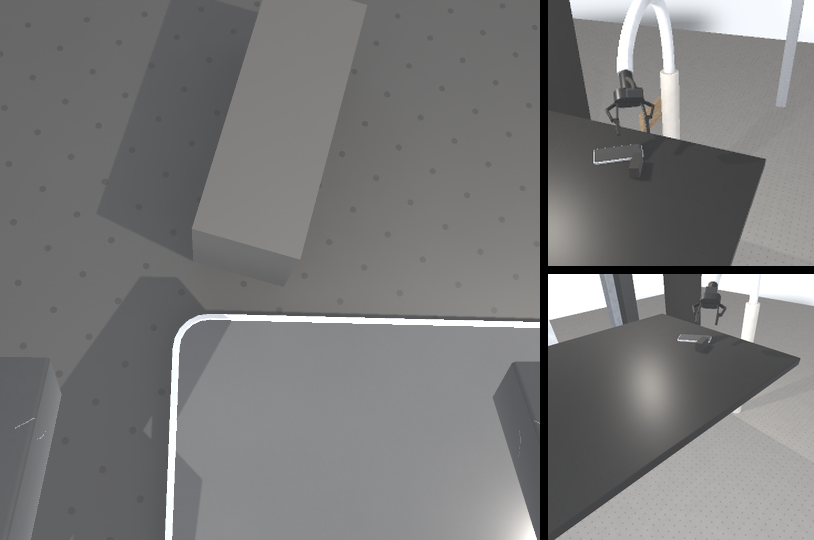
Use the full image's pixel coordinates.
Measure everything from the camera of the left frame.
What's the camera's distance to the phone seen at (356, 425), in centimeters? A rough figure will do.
Looking through the camera, the phone seen at (356, 425) is about 19 centimetres away.

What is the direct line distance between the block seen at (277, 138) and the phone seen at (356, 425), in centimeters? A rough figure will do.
Between the block seen at (277, 138) and the phone seen at (356, 425), the distance is 8 centimetres.

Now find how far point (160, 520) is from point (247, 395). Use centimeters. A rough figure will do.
Straight-line distance, point (247, 395) to point (160, 520): 4 centimetres.

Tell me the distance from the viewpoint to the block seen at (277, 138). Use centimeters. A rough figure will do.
By my estimate, the block seen at (277, 138) is 17 centimetres from the camera.

